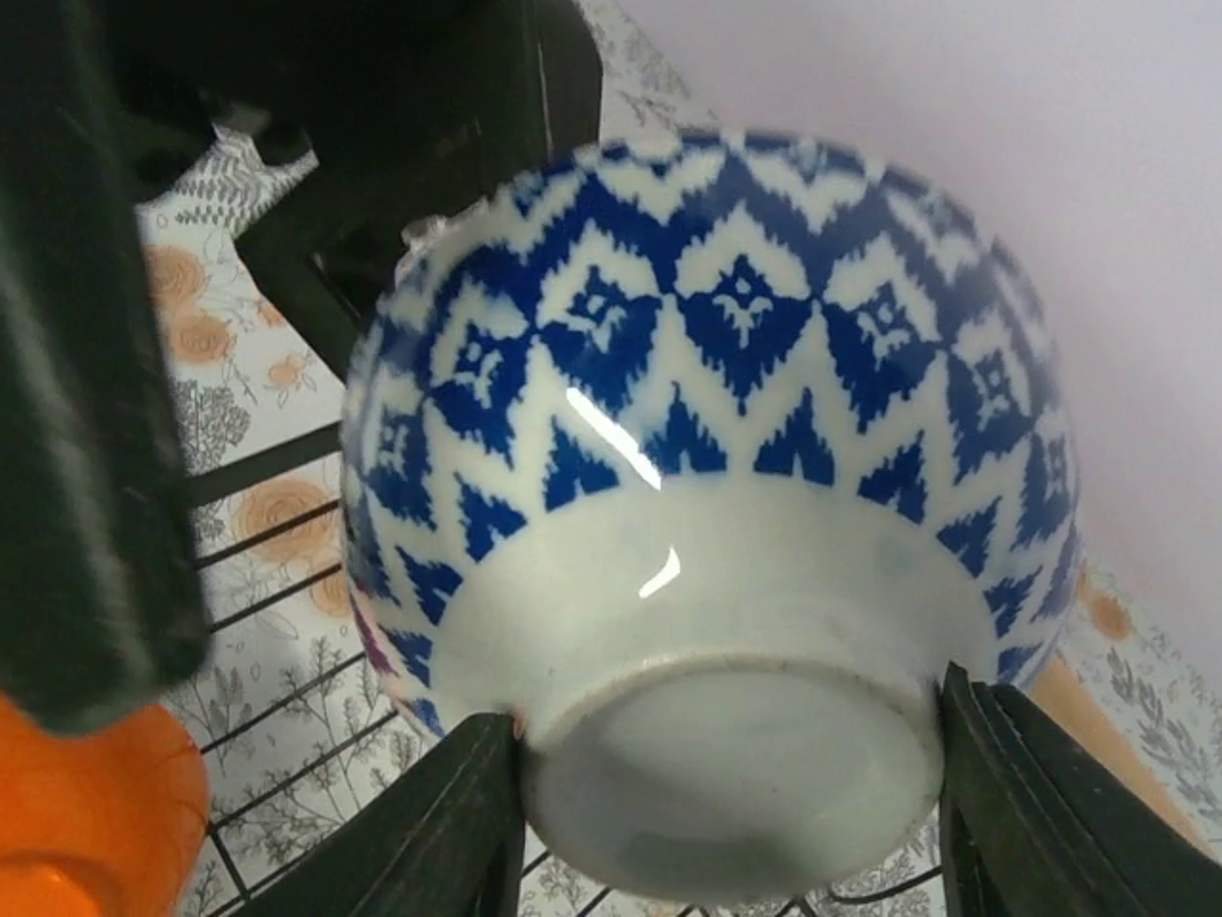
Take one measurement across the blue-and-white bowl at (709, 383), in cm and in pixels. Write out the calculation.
True size ≈ 10.4 cm
Edges: (343, 535), (1077, 497)
Size in the image = √((1077 − 343)² + (535 − 497)²) = 735 px
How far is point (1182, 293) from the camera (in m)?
0.411
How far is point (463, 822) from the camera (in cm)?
7.2
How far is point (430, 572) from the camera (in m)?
0.103
